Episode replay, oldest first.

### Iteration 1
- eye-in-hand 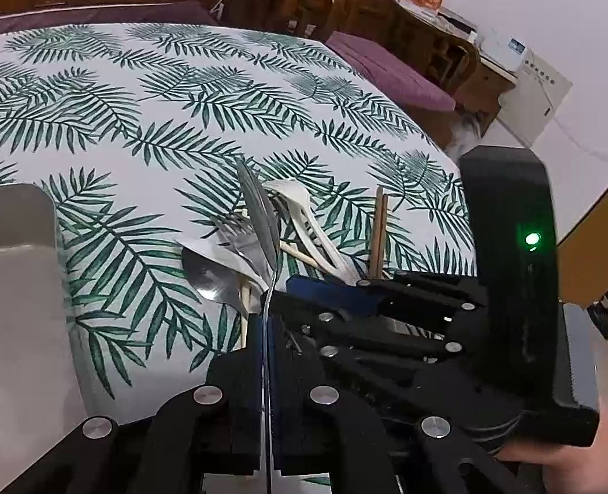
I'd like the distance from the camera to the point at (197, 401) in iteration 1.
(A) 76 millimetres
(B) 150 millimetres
A
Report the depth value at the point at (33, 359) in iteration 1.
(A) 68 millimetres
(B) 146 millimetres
B

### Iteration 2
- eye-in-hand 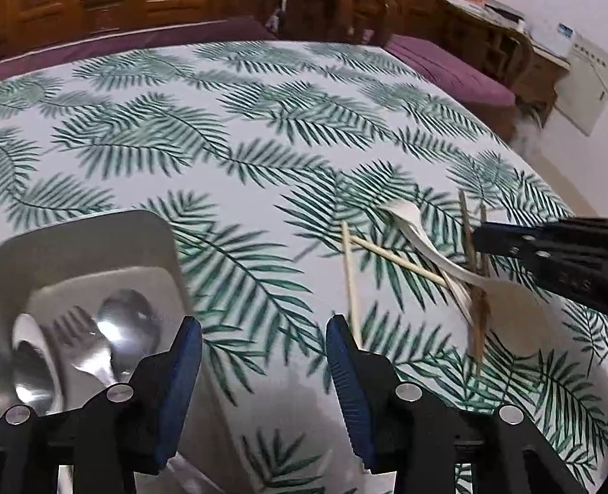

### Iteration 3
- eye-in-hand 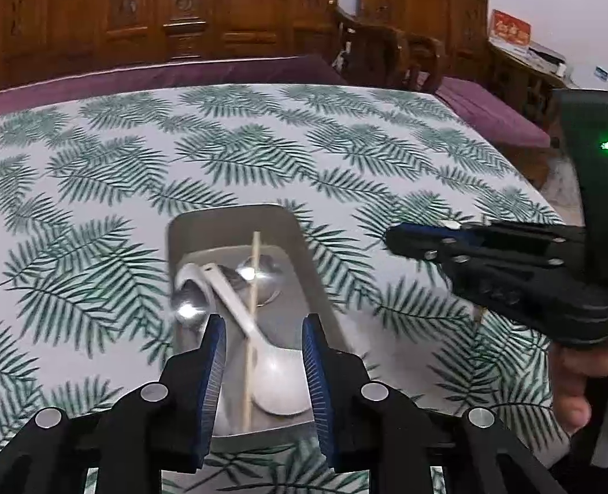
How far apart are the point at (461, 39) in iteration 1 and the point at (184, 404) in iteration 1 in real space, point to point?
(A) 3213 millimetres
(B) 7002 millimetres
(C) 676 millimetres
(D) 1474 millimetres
D
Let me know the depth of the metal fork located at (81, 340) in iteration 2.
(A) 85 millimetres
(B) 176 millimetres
B
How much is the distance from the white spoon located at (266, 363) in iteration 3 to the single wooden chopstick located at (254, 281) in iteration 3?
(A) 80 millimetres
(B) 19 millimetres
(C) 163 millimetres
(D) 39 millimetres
A
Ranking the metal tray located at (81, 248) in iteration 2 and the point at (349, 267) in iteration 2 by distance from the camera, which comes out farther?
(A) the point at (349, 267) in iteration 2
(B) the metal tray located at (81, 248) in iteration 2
A
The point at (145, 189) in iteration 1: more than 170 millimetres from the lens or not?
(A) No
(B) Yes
B
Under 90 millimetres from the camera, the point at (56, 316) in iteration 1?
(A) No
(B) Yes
A
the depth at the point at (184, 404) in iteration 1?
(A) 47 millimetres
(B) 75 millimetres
B
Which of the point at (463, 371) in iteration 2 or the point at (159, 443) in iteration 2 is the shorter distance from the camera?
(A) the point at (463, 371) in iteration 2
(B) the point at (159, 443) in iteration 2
B
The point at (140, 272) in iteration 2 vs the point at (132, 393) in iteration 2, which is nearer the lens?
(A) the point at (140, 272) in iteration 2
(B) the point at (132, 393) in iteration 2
B
